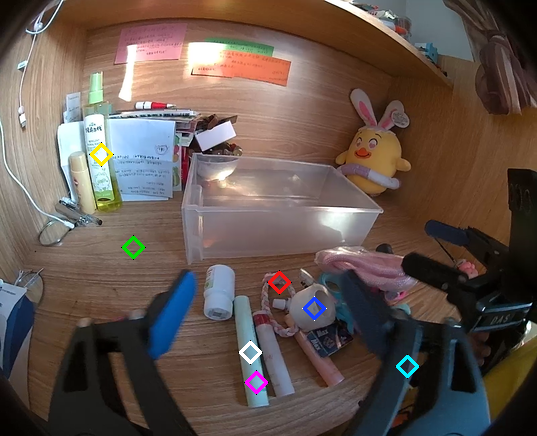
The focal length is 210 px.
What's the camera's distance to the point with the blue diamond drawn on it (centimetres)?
15.0
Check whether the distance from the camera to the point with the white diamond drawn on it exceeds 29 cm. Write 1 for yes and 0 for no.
0
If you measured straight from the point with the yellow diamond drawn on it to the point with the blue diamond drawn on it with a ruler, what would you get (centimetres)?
31.7
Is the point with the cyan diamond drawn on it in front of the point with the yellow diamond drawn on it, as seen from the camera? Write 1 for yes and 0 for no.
1
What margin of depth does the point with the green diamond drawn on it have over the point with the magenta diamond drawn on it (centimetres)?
10.0
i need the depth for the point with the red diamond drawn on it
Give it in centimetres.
21.5
